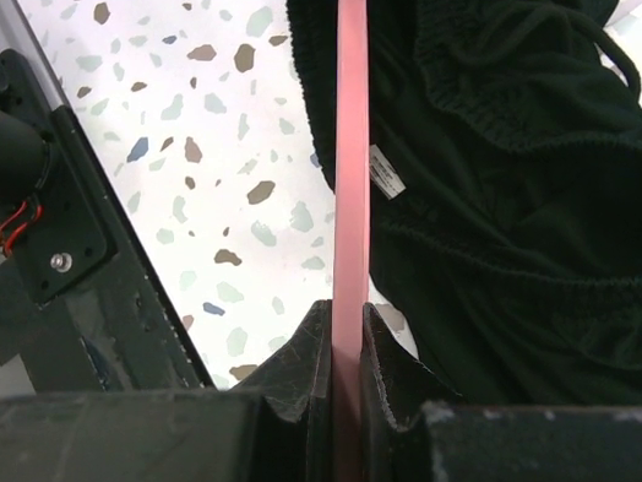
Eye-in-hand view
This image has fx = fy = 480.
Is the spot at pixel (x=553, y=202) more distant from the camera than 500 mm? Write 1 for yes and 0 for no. 0
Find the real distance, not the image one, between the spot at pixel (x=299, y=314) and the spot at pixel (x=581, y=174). Estimated: 172 mm.
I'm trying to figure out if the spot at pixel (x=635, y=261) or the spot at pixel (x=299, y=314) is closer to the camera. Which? the spot at pixel (x=635, y=261)
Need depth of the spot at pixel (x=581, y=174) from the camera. It's 210 mm away.
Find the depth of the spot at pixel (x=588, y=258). It's roughly 212 mm from the lens.
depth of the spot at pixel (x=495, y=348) Close to 228 mm.
